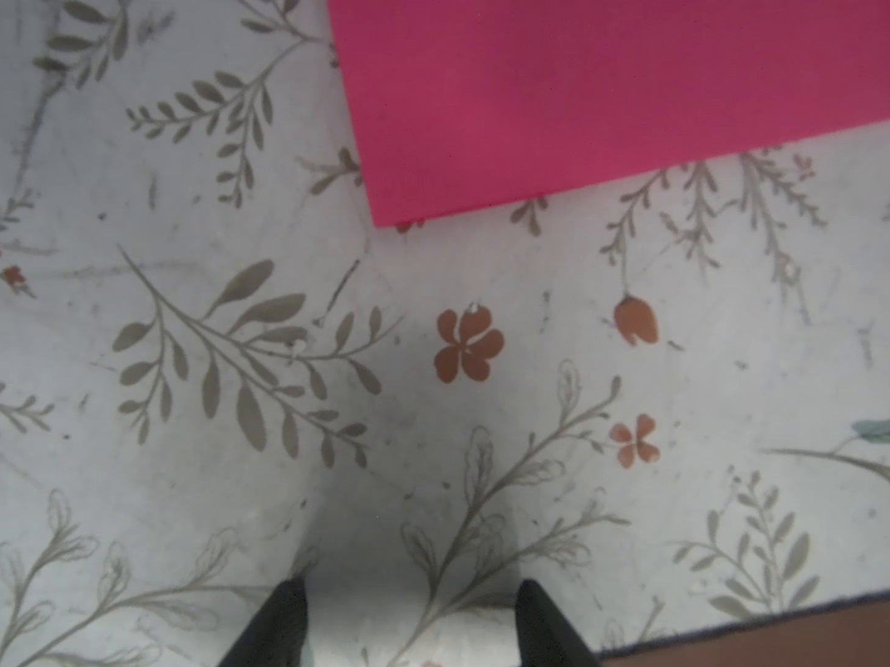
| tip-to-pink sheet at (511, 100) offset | 22 mm to the right, 96 mm up, 39 mm forward. |
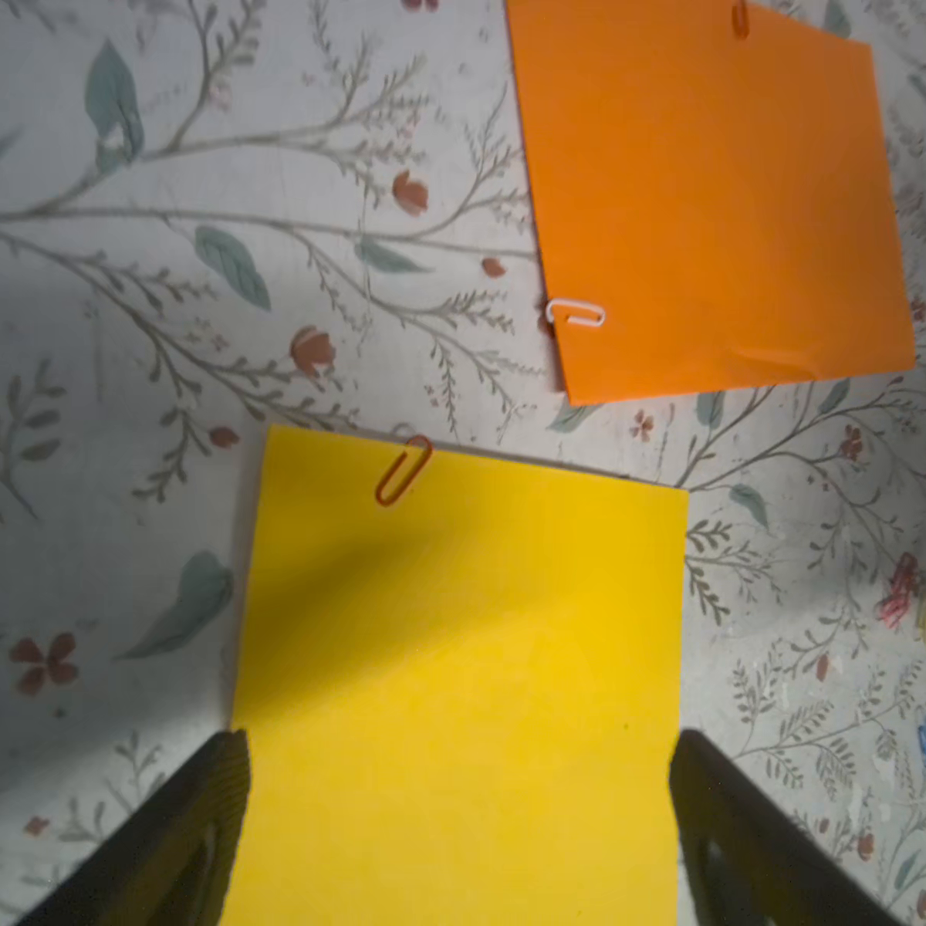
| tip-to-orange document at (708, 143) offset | 100 mm to the right, 101 mm up, 173 mm forward. |
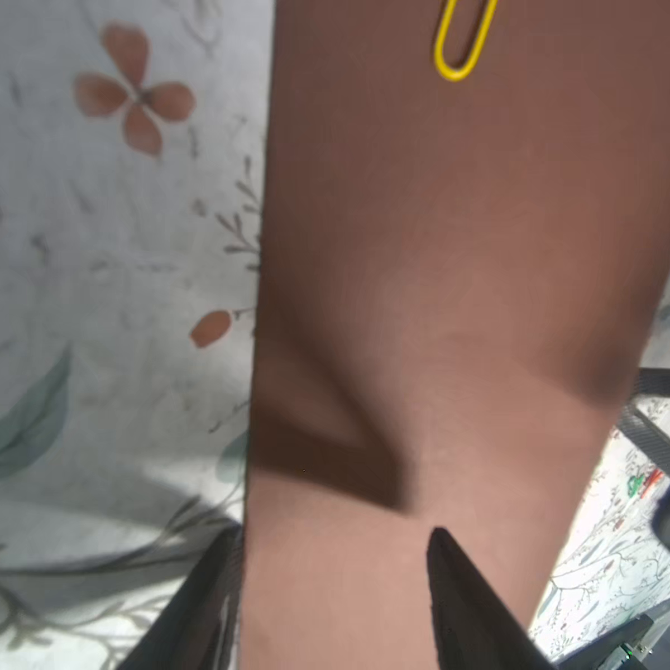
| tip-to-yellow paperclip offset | 23 mm to the right, 97 mm up, 24 mm forward. |
